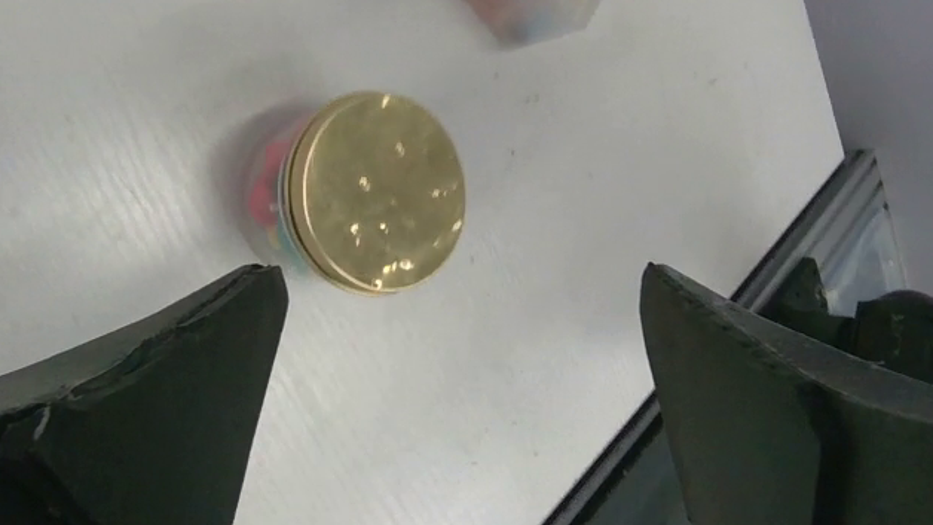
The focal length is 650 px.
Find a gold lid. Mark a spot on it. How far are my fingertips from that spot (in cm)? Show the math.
Where the fingertips would meet: at (458, 280), depth ≈ 14.9 cm
Gold lid: at (375, 194), depth ≈ 26.1 cm
Ahead = object depth − fingertip depth = 26.1 − 14.9 = 11.2 cm
Right of the fingertips ≈ -3.5 cm
Down from the fingertips ≈ -2.1 cm
Straight-line distance = √(ahead² + right² + down²) = √(11.2² + (-3.5)² + (-2.1)²) = 11.9 cm
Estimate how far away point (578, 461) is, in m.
0.425
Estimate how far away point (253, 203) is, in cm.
28.8
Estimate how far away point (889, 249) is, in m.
0.746
